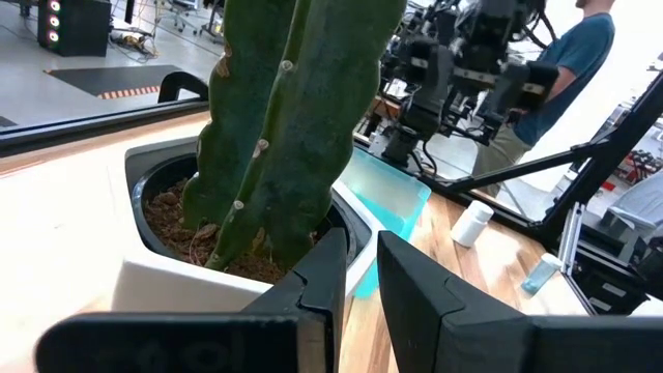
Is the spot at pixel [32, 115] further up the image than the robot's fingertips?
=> Yes.
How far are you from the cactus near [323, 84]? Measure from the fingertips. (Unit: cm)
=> Roughly 6.8 centimetres.
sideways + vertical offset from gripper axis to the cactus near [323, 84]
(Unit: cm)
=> Left: 1.4 centimetres, then up: 4.9 centimetres.
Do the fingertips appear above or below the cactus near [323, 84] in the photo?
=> Below.
